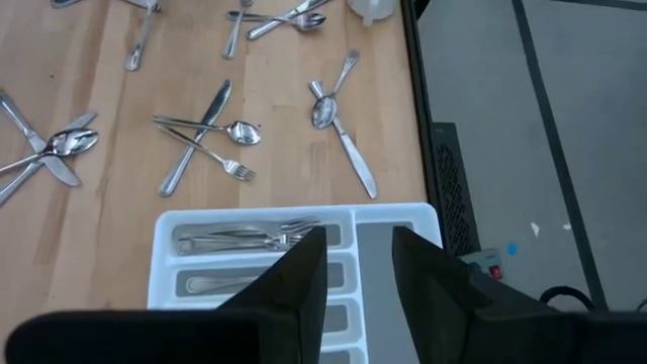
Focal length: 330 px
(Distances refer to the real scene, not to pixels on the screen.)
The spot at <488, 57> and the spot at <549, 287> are 124.8 centimetres apart.
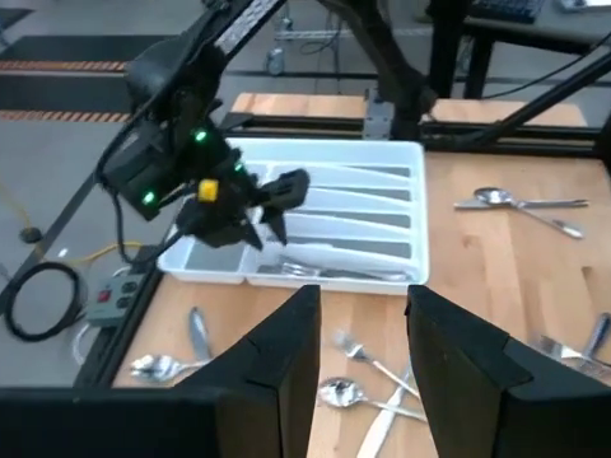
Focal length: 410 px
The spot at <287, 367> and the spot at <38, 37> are 407.9 centimetres apart.
